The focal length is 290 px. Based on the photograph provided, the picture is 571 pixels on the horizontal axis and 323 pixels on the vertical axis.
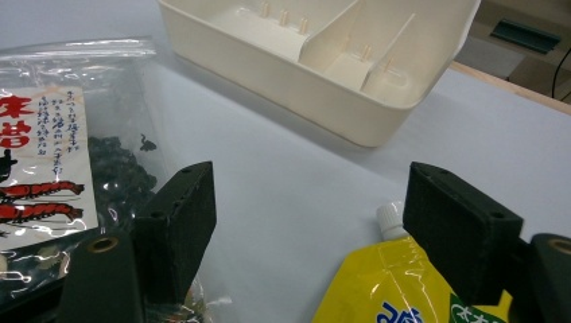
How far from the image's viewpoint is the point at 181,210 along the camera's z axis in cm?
7.0

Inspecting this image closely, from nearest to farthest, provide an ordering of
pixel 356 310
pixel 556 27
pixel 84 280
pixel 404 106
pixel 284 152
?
1. pixel 84 280
2. pixel 356 310
3. pixel 404 106
4. pixel 284 152
5. pixel 556 27

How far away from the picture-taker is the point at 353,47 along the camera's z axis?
0.30 m

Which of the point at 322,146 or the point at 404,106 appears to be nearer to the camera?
the point at 404,106

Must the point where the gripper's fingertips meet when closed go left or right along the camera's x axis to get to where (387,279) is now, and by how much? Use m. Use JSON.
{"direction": "right", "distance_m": 0.045}

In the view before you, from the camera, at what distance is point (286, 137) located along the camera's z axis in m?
0.22

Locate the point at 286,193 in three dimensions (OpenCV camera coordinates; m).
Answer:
(0.001, 0.021, 0.191)

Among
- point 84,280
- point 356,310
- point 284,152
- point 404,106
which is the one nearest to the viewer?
point 84,280

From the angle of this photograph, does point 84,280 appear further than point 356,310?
No

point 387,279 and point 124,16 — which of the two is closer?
point 387,279

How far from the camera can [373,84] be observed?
0.28 meters

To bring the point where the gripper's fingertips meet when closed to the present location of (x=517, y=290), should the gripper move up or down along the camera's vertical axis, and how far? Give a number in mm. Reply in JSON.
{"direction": "down", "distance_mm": 23}

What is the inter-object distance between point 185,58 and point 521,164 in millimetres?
308

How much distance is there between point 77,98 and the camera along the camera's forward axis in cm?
21.6

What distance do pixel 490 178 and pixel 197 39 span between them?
25.9 centimetres

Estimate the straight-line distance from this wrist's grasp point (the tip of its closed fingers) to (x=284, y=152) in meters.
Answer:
0.10

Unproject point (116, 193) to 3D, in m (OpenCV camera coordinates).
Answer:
(-0.099, 0.019, 0.171)

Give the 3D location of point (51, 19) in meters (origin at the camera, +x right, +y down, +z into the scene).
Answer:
(-0.220, -0.134, 0.275)

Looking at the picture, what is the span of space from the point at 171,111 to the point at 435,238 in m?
0.20

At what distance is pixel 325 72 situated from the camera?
0.930 ft

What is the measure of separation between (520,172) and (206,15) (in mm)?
323

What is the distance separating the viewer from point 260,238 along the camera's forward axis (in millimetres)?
169

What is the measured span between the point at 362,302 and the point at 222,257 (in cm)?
7.6

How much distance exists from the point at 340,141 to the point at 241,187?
0.09 m

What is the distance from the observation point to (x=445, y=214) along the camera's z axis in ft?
0.26

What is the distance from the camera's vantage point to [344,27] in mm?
257

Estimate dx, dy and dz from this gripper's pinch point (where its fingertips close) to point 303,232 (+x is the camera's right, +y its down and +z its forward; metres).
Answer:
(0.002, 0.036, 0.063)
